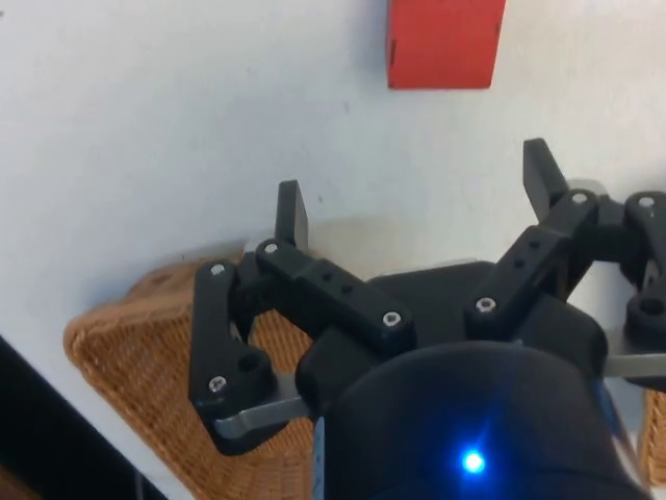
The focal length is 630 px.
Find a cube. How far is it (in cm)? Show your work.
Position in the image: (445, 42)
Edge pixels: (388, 44), (497, 44)
Size in pixels = 497 - 388 = 109 px
Physical size ≈ 4.9 cm
Distance from the camera = focal length * physical size / size in pixels = 630 * 4.9 / 109 = 28.3 cm
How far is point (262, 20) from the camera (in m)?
0.33
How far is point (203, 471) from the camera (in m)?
0.56
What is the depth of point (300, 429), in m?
0.58
